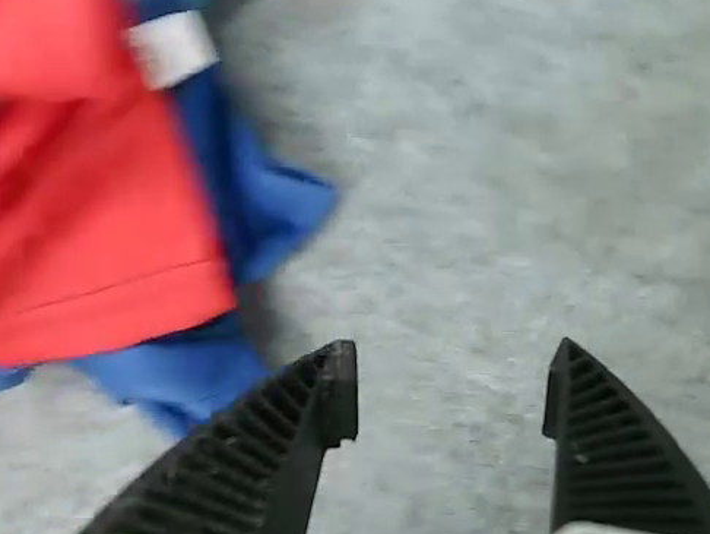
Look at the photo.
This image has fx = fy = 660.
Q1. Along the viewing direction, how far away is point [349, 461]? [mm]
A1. 271 mm.

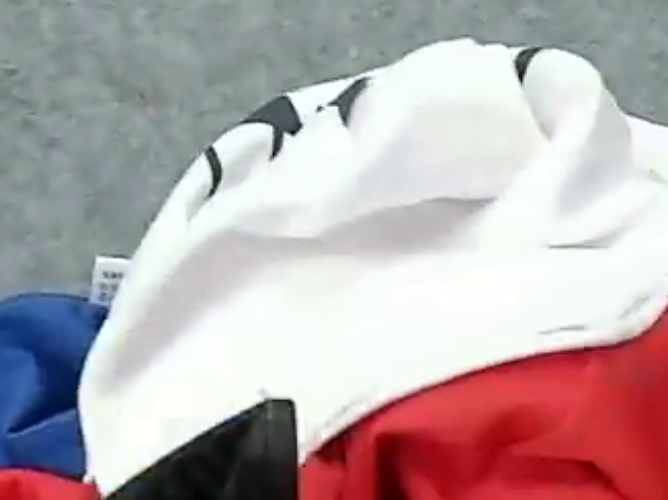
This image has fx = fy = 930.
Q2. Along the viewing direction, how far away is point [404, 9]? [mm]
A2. 290 mm.

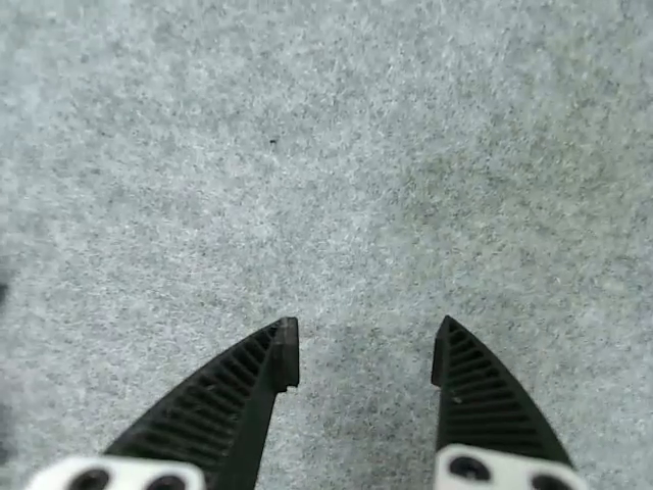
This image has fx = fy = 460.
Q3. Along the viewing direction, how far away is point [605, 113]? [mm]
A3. 167 mm.

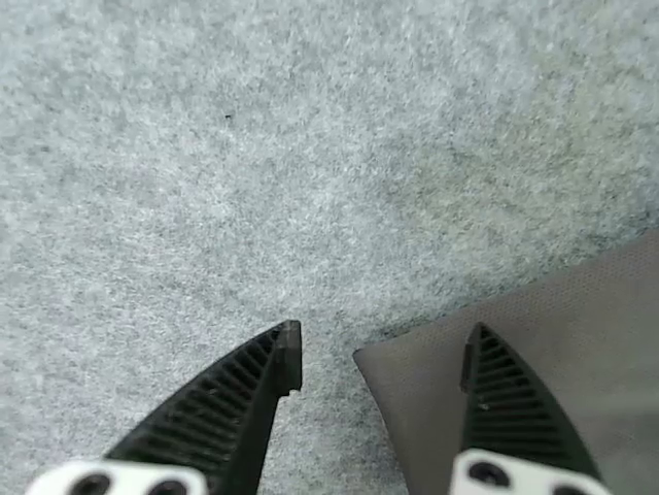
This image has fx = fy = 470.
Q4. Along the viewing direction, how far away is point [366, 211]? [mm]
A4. 173 mm.

